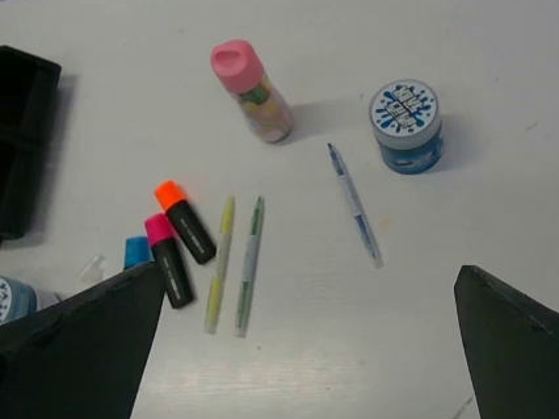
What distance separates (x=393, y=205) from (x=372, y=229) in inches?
1.23

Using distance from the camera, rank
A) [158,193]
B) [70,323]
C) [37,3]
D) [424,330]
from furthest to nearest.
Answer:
[37,3] → [158,193] → [424,330] → [70,323]

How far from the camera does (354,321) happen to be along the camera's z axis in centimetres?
46.7

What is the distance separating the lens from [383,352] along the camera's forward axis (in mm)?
448

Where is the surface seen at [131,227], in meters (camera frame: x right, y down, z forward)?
(-0.163, 0.021, 0.590)

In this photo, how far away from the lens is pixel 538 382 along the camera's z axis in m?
0.089

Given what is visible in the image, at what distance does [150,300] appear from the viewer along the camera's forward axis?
0.146 m

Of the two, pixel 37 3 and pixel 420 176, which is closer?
pixel 420 176

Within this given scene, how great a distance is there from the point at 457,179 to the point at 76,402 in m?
0.441

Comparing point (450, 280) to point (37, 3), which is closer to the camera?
point (450, 280)

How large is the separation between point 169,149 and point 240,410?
1.006 feet

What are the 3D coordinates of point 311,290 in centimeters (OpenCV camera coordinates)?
(3.1, 7.8, 49.2)

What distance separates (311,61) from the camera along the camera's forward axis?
1.971ft

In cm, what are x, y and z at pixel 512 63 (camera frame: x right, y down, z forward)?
(24.2, -15.2, 51.4)

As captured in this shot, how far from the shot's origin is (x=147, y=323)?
0.144 meters

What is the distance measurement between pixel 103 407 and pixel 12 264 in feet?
1.893

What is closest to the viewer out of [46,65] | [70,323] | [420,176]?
[70,323]

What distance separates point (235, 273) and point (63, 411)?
42.7cm

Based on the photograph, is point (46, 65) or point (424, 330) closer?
point (424, 330)

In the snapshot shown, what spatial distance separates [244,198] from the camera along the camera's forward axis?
55.7cm

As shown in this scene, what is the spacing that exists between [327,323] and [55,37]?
0.588 meters

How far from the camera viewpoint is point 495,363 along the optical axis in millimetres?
113

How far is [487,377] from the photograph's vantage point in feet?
0.387
